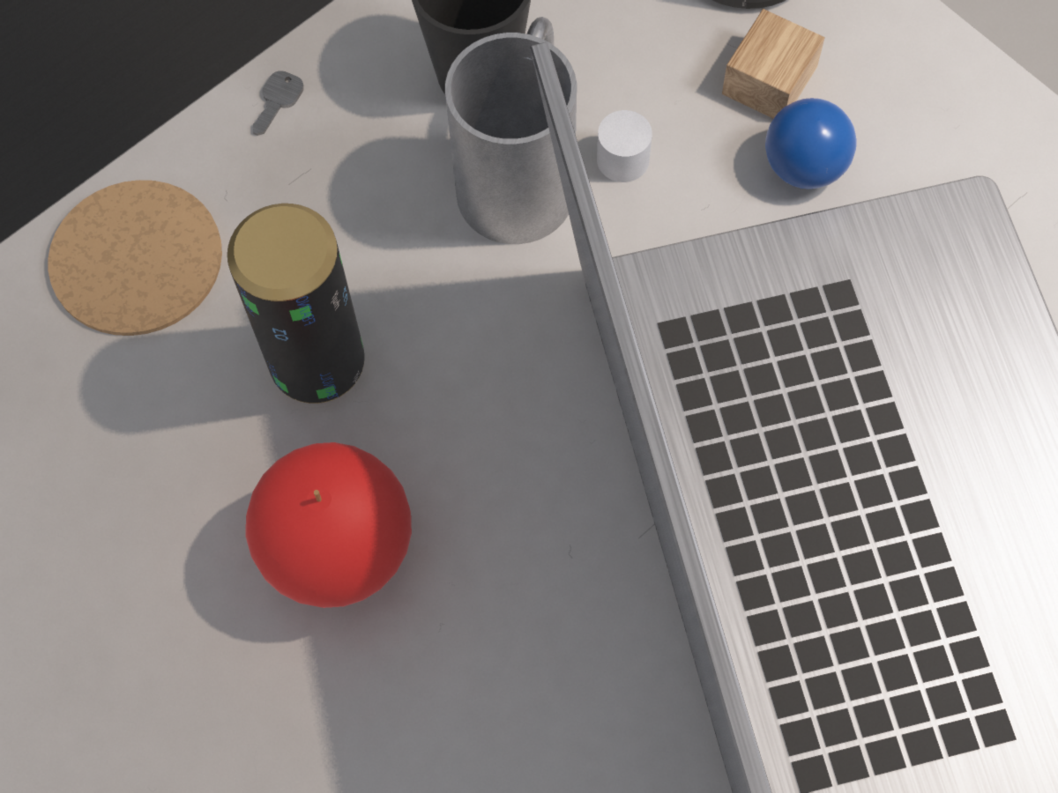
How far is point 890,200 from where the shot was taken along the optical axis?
0.929 m

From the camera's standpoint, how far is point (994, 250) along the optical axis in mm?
916

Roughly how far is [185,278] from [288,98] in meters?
0.131

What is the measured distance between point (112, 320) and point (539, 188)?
25.0 centimetres

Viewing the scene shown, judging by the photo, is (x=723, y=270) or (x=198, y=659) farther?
(x=723, y=270)

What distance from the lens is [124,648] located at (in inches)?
33.28

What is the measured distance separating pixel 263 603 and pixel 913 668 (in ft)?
1.098

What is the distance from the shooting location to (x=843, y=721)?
2.665 feet

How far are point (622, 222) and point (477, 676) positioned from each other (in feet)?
0.905

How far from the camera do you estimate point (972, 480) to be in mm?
862

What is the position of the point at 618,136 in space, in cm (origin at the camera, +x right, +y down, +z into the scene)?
(5.1, -14.8, 92.9)

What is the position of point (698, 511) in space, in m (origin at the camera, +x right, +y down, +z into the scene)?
(0.089, 0.060, 0.858)

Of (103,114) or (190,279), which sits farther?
(103,114)

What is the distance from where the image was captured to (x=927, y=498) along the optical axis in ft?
2.818

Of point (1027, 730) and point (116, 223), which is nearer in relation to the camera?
point (1027, 730)

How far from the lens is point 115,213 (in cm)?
94.2

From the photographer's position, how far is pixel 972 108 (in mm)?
967
